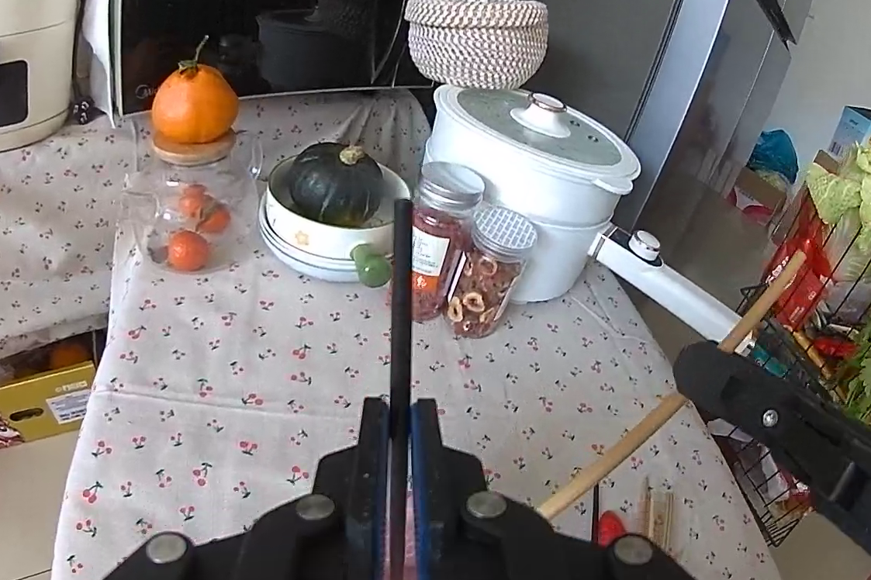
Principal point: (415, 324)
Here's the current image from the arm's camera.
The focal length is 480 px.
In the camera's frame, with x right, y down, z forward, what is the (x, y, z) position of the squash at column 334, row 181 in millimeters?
(-61, -107, 446)
